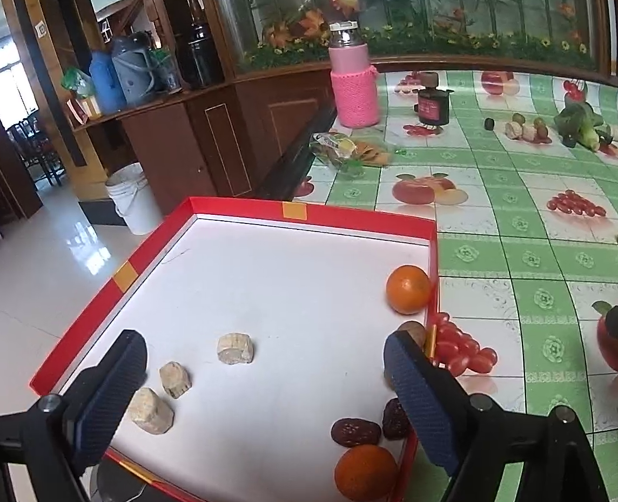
[request] the camera and the point at x=109, y=224 less than 1300 millimeters apart?
[reply] nope
[request] What is the depth value of the point at x=146, y=67?
[reply] 1227 millimeters
[request] Please estimate how far the point at x=209, y=6 lies from the point at x=302, y=490.
[reply] 1584 millimeters
[request] Camera distance of the point at x=209, y=6?
[reply] 1112 millimeters
[request] Distance of the point at x=401, y=81 from the lens?
[reply] 620 millimeters
